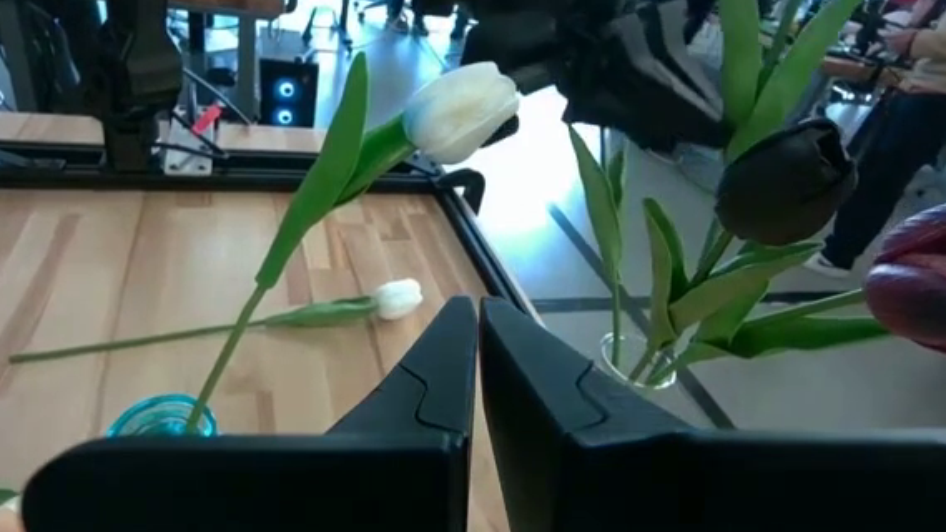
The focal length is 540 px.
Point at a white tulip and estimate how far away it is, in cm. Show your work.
Location: (396, 295)
Edge pixels: (378, 304), (422, 292)
Span in pixels = sqrt((422 - 378)^2 + (304 - 292)^2) = 46 px
Real span: about 4.2 cm
Distance = focal length * real span / span in pixels = 540 * 4.2 / 46 = 49.3 cm
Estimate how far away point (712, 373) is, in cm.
179.3
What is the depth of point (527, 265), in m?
2.113
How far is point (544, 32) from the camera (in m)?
0.236
